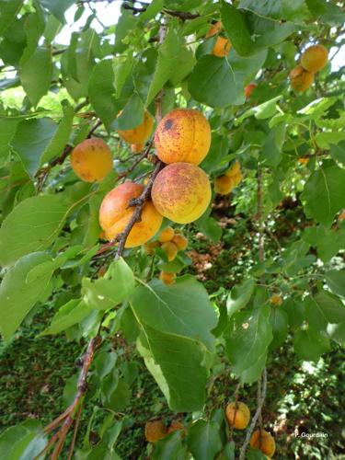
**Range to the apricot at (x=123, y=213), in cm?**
The apricot at (x=123, y=213) has a depth from the camera of 42.5 cm.

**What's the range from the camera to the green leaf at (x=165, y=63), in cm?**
The camera is separated from the green leaf at (x=165, y=63) by 42.3 cm.

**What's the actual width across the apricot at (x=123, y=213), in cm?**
In reality, the apricot at (x=123, y=213) is 4.4 cm wide.

